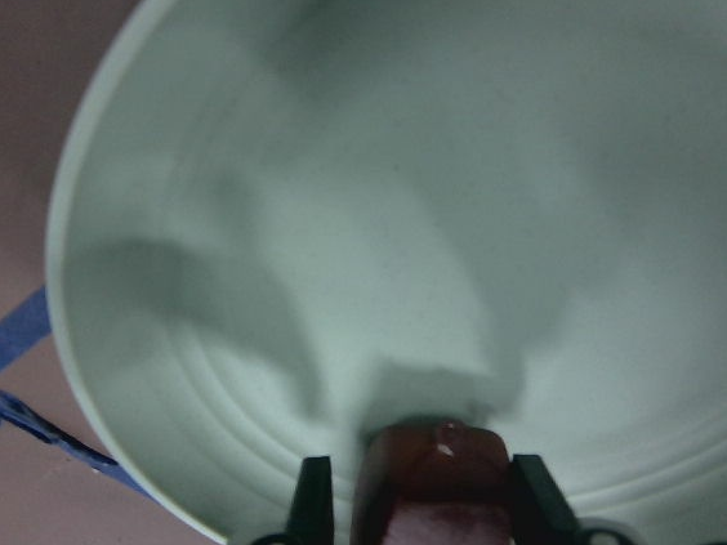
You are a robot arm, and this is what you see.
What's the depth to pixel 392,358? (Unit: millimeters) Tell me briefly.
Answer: The z-distance from the camera to pixel 392,358 is 149 millimeters.
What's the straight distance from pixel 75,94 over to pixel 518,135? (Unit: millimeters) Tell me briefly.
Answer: distance from pixel 75,94 to pixel 518,135 is roughly 84 millimeters
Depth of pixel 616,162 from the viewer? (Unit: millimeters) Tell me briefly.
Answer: From the viewpoint of this photo, pixel 616,162 is 118 millimeters away.
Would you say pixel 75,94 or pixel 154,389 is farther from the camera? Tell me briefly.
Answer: Of pixel 75,94 and pixel 154,389, the one sitting further away is pixel 154,389.
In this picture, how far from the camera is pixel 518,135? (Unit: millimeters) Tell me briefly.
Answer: The camera is separated from pixel 518,135 by 114 millimeters.
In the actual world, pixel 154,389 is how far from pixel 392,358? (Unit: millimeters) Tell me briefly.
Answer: From pixel 154,389 to pixel 392,358 it is 56 millimeters.
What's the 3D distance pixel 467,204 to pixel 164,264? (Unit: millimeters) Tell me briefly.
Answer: Straight-line distance, pixel 467,204 to pixel 164,264: 63 millimeters.
